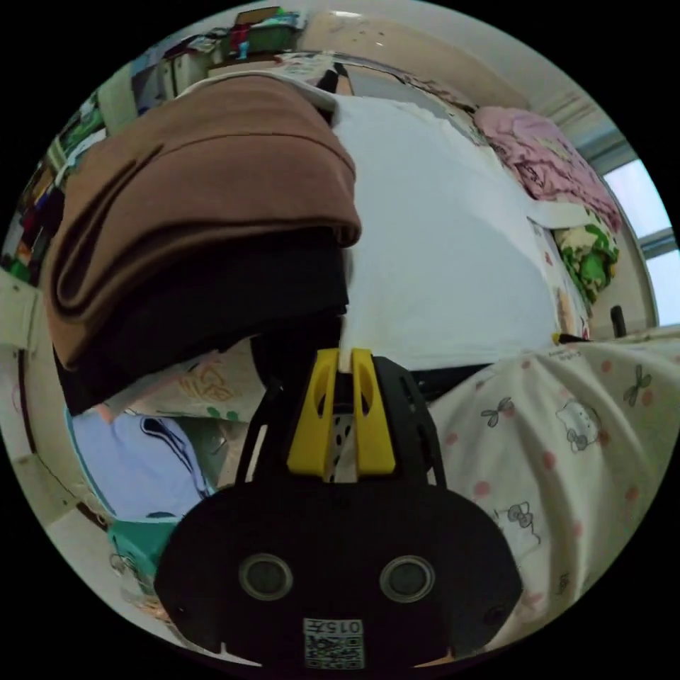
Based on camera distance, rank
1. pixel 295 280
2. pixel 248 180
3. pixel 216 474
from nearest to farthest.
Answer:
pixel 248 180, pixel 295 280, pixel 216 474

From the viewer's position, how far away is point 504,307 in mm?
330

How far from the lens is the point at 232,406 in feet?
1.033

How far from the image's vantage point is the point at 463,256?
30.7 centimetres

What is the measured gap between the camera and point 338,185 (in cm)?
13.9

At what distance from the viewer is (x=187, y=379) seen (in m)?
0.268

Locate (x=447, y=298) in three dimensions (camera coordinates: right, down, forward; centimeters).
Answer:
(16.9, -7.8, 28.7)

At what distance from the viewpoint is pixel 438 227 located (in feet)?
0.982

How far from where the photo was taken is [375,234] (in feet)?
0.874

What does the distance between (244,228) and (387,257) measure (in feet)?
0.702

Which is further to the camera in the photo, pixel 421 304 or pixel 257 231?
pixel 421 304

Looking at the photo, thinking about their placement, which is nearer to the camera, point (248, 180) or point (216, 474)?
point (248, 180)

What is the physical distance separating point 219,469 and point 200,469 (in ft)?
0.759

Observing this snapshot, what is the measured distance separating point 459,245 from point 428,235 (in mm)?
74

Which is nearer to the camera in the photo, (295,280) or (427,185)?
(295,280)

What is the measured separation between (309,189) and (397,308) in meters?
0.186

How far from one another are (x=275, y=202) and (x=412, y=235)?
249 millimetres

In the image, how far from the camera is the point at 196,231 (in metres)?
0.086

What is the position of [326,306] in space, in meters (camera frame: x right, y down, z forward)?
(-0.014, -0.038, 0.182)

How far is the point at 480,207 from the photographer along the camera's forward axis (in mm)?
352

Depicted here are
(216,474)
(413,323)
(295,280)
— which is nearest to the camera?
(295,280)

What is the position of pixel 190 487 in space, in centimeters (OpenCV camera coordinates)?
(-45.1, 41.7, 39.6)

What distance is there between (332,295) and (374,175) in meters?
0.289
